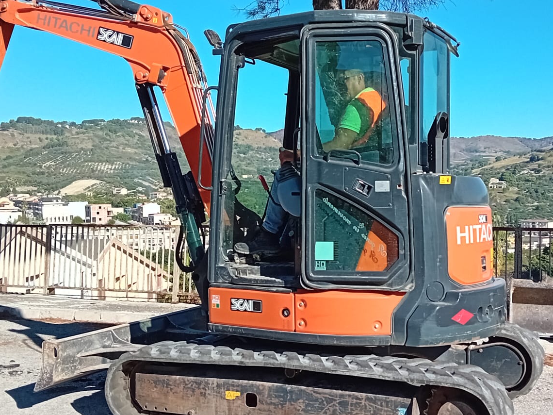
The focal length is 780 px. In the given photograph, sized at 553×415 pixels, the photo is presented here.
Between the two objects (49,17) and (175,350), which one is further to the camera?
(49,17)

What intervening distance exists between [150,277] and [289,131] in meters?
7.43

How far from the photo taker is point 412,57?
16.2ft

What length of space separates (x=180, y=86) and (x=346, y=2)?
374cm

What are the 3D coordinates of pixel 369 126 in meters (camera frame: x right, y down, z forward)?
(0.60, -0.52, 4.95)

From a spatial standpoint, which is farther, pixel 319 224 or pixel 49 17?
pixel 49 17

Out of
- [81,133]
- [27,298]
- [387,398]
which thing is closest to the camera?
[387,398]

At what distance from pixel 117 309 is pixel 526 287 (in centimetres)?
602

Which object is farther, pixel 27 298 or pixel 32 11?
pixel 27 298

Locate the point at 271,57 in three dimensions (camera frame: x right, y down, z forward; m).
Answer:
(-0.04, -1.08, 5.57)

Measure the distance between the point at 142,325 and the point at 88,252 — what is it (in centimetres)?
713

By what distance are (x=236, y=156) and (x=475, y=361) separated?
2.66m

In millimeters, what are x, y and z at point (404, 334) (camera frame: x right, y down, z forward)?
(814, 805, 4909)

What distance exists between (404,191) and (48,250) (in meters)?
9.88

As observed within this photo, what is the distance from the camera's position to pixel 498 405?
4.61 metres

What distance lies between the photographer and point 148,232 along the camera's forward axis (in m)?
12.7

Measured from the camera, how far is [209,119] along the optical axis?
21.0 feet

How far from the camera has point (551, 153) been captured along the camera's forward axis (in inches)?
2746

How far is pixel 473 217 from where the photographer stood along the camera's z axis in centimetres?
533

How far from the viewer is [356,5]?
9247 millimetres

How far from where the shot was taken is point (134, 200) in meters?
27.8

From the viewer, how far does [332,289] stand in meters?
5.01

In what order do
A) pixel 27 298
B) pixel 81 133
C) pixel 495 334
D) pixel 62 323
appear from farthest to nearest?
pixel 81 133 > pixel 27 298 > pixel 62 323 > pixel 495 334
